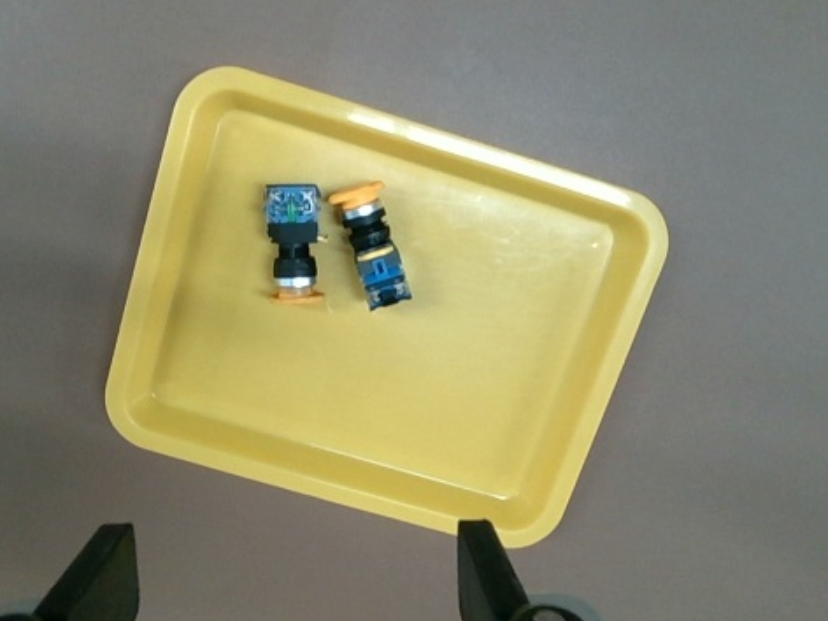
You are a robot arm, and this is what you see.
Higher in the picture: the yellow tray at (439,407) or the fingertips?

the yellow tray at (439,407)

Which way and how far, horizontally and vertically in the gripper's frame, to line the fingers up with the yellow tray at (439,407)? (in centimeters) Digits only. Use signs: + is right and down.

8.5, 5.9

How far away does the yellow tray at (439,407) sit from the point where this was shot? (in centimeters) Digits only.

49.3

